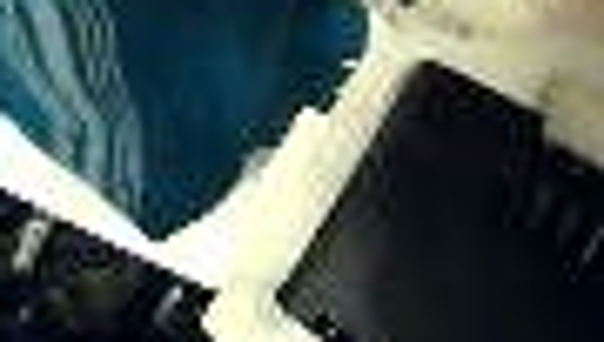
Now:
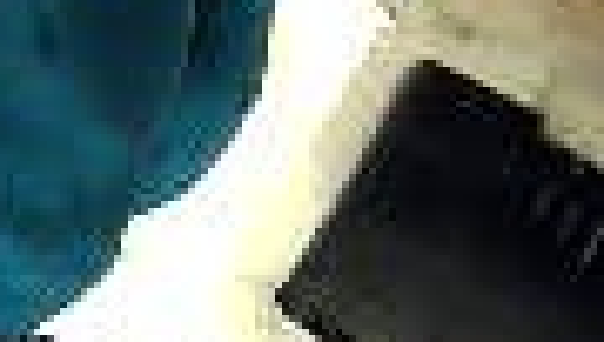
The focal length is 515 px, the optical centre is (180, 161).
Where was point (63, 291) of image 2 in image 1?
[203, 202]
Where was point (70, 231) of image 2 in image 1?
[211, 146]
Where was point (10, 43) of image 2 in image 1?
out of view
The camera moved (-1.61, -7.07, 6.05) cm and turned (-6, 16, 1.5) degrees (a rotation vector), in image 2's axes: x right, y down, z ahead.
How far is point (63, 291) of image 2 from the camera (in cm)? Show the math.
In image 1: (203, 202)
Lens distortion: small
Without the rotation = (203, 202) rotated by (6, -16, -1.5) degrees = (57, 149)
Parallax in y = 149 - 291 = -142 px
Pixels from centre = 149 - 161 = -12 px
Depth = (focal length * move down - pixels from centre * move ahead) / parallax = (515 * (-7.07) - (-12) * 6.05) / (-142) = (-3641.05 - (-72.6)) / (-142) = -3568.45 / (-142) = 25.1 cm
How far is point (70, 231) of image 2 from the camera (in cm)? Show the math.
In image 1: (211, 146)
Lens distortion: small
Without the rotation = (211, 146) rotated by (6, -16, -1.5) degrees = (64, 91)
Parallax in y = 91 - 231 = -140 px
Pixels from centre = 91 - 161 = -70 px
Depth = (focal length * move down - pixels from centre * move ahead) / parallax = (515 * (-7.07) - (-70) * 6.05) / (-140) = (-3641.05 - (-423.5)) / (-140) = -3217.55 / (-140) = 23.0 cm
